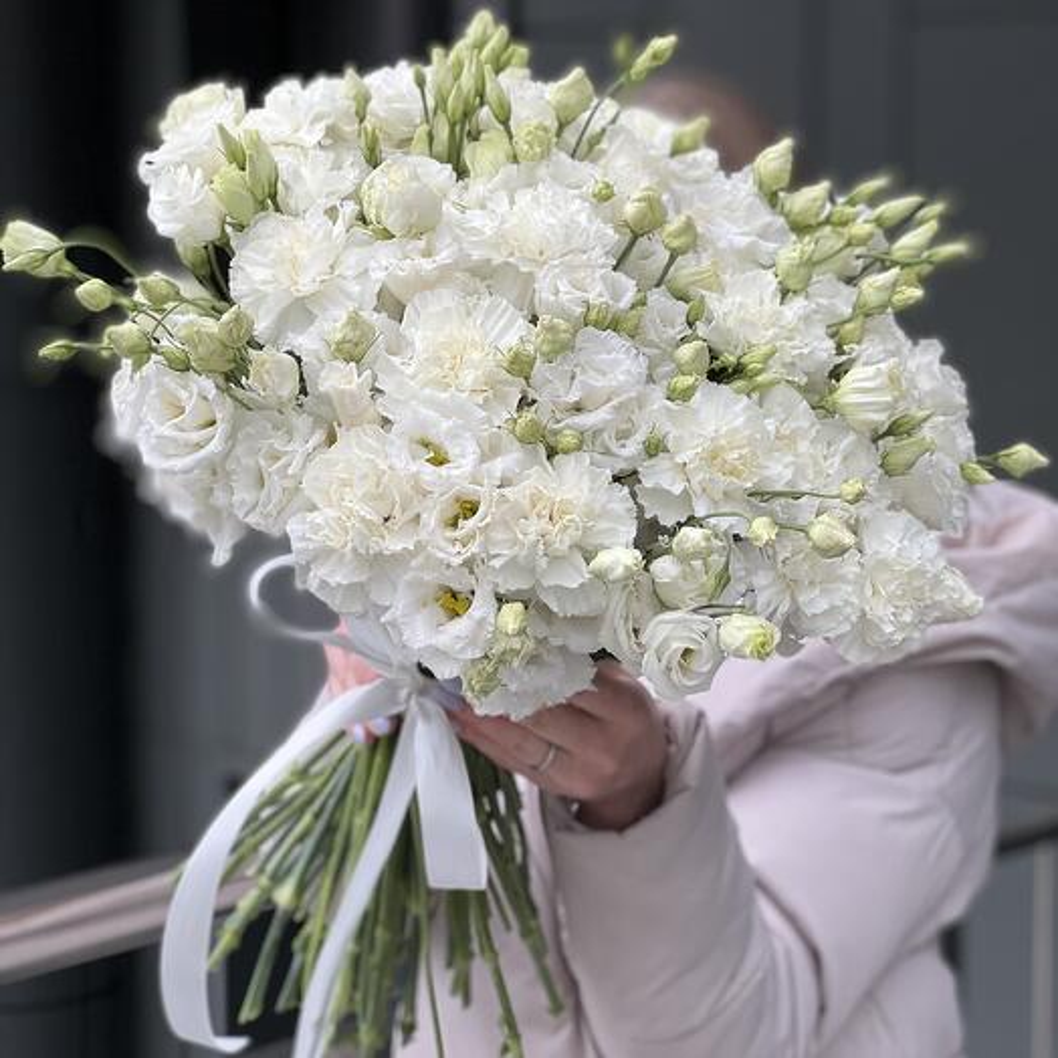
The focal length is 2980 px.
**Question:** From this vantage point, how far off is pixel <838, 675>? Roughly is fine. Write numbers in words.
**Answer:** one hundred ninety-five centimetres

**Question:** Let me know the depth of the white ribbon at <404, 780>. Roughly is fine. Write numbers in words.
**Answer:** one hundred seventy-seven centimetres

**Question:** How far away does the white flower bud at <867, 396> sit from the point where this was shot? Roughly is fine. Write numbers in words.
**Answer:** one hundred fifty-eight centimetres

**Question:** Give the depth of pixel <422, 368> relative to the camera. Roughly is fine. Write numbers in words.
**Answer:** one hundred fifty-two centimetres

